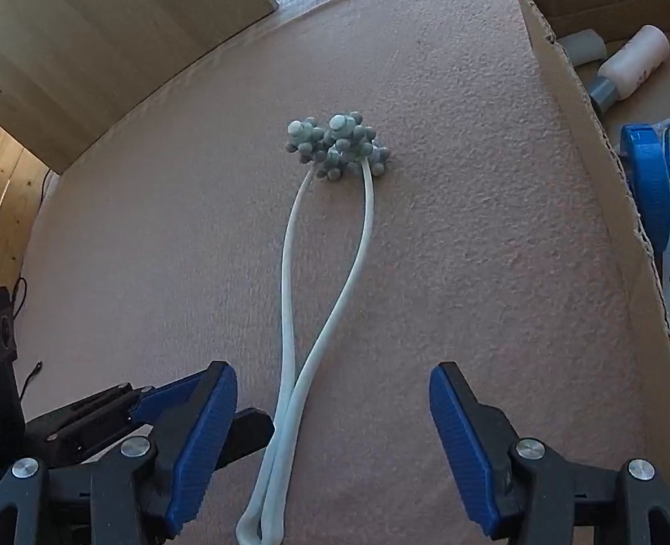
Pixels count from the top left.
* **the point at column 171, row 20 depth beyond the point at column 422, row 239:** 187 mm.
* **depth of the point at column 306, row 534:** 173 mm.
* **distance from camera to the point at column 588, row 323:** 141 mm.
* **the point at column 238, row 262 vs the point at column 647, row 213 depth delta:** 156 mm.
